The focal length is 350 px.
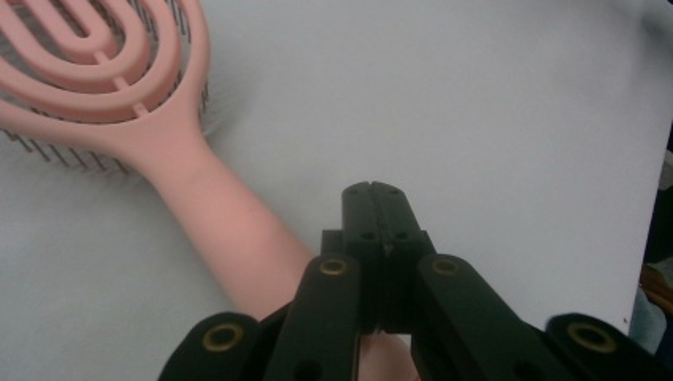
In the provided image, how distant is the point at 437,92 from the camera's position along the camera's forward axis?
0.18m

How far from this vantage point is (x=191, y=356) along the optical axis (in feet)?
0.17

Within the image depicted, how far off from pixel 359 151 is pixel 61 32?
107 millimetres

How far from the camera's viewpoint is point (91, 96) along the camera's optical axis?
8.2 centimetres

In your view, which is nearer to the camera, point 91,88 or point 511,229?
point 91,88

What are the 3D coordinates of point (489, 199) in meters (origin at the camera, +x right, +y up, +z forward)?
(0.073, -0.004, 0.164)

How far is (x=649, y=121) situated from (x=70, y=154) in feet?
1.08

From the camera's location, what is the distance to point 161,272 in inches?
4.40

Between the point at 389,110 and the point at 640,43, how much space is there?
0.26 meters

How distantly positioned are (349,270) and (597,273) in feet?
0.51

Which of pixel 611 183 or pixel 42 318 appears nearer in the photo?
pixel 42 318

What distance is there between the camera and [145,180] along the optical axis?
0.12 m

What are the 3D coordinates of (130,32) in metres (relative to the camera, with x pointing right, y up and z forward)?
(-0.055, 0.042, 0.091)

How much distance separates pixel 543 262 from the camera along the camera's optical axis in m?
0.16

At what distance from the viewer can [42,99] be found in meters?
0.08

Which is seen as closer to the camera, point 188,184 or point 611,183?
point 188,184

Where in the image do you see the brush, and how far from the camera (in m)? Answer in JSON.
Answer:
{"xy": [119, 88], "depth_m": 0.086}

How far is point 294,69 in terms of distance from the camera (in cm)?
16.4
